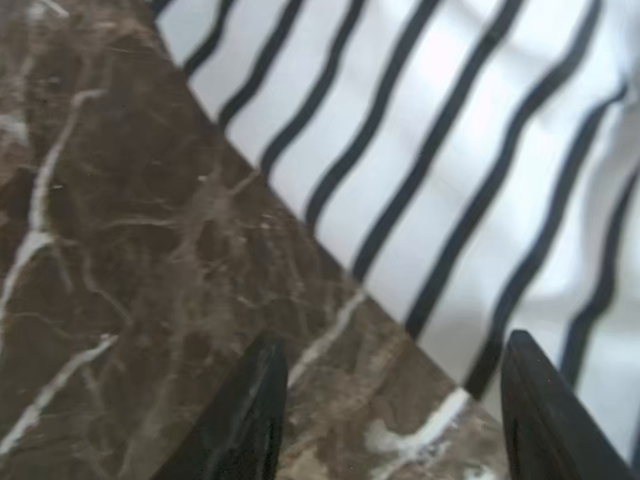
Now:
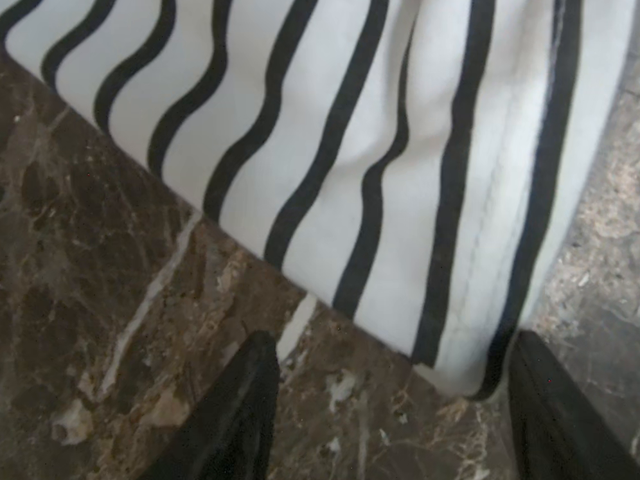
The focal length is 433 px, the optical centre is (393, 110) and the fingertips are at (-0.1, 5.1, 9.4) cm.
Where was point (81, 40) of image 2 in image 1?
[298, 135]
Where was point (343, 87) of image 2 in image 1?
[542, 225]
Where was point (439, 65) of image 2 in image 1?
out of view
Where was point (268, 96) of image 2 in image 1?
[465, 218]
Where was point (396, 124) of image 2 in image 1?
[598, 273]
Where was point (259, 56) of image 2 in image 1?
[466, 182]
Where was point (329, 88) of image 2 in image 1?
[529, 224]
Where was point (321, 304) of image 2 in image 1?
[471, 401]
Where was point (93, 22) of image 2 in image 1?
[305, 117]
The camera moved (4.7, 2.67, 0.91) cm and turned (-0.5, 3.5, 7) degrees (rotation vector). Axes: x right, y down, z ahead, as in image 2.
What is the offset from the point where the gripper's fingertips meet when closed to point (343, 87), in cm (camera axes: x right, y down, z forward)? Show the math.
Same point in image 1: (542, 225)
Lens distortion: small
Without the rotation = (542, 225) rotated by (0.5, -3.5, -7) degrees = (525, 202)
Shift in x = 525 - 343 = 182 px
Pixels from centre = 525 - 393 = 132 px
Depth = (focal length * move right - pixels from centre * move ahead) / shift = (433 * 4.7 - 132 * 0.91) / 182 = (2035.1 - 120.12) / 182 = 1914.98 / 182 = 10.5 cm
Right of the camera = (x - centre x) * depth / focal length = (343 - 393) * 10.5 / 433 = -1.2 cm
Down from the camera = (y - centre y) * depth / focal length = (87 - 110) * 10.5 / 433 = -0.6 cm
From the fingertips = (right, down, depth) - fingertips = (-1.2, -0.6, 10.5) - (-0.1, 5.1, 9.4) = (-1.1, -5.7, 1.1) cm
Between the fingers? no
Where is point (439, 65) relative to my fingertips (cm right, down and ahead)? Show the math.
Same point in image 1: out of view, so can't triangulate
Depth by eye ~ 10.2 cm
Right of the camera = (x - centre x) * depth / focal length = (439 - 393) * 10.2 / 433 = 1.1 cm
Down from the camera = (y - centre y) * depth / focal length = (65 - 110) * 10.2 / 433 = -1.1 cm
From the fingertips = (right, down, depth) - fingertips = (1.1, -1.1, 10.2) - (-0.1, 5.1, 9.4) = (1.2, -6.2, 0.8) cm
Between the fingers? no
